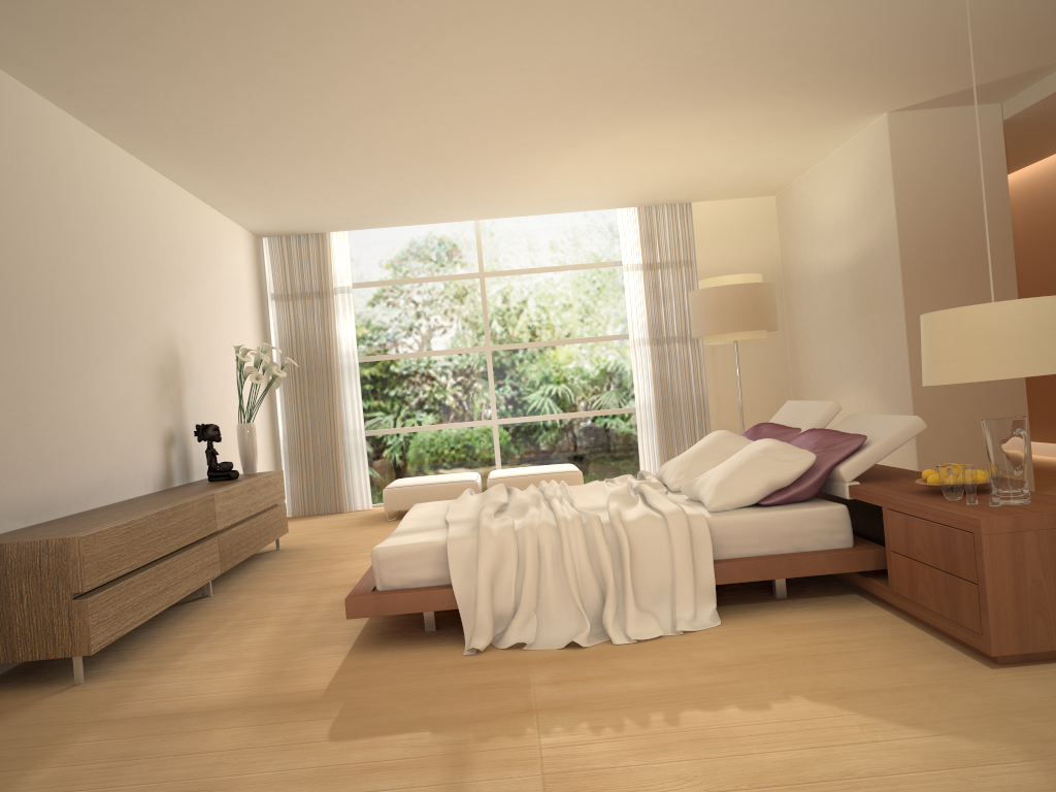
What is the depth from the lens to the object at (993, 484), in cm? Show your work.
Edge pixels: (992, 462), (994, 506)
Physical size across the view ≈ 16.9 cm
Apparent size = sqrt((994 - 992)^2 + (506 - 462)^2) = 44 px
Focal length ≈ 910 px
Depth = focal length * physical size / apparent size = 910 * 16.9 / 44 = 349.5 cm
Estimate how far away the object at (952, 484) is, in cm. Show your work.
Edge pixels: (950, 463), (950, 501)
Physical size across the view ≈ 15.3 cm
Apparent size = 501 - 463 = 38 px
Depth = focal length * physical size / apparent size = 910 * 15.3 / 38 = 366.4 cm
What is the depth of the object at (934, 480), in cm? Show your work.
Edge pixels: (917, 480), (988, 480)
Physical size across the view ≈ 30.8 cm
Apparent size = 988 - 917 = 71 px
Depth = focal length * physical size / apparent size = 910 * 30.8 / 71 = 394.8 cm
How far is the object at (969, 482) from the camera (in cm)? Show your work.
Edge pixels: (969, 464), (971, 505)
Physical size across the view ≈ 15.9 cm
Apparent size = sqrt((971 - 969)^2 + (505 - 464)^2) = 41 px
Depth = focal length * physical size / apparent size = 910 * 15.9 / 41 = 352.9 cm
